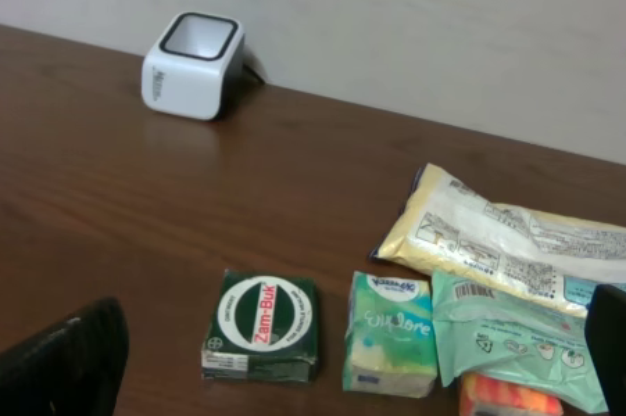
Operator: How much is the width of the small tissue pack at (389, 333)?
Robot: 5.2 cm.
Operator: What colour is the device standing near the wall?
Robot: The device near the wall is white with a black-framed top.
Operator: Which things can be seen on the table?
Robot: On the table are a white device, a Zam-Buk box, a small tissue-like packet, a long pale and gold packet, a mint-green pouch and a partly hidden orange-red item.
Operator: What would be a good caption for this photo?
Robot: Small packaged goods sit on a wooden table between a gripper's dark fingers, with a device by the wall behind them.
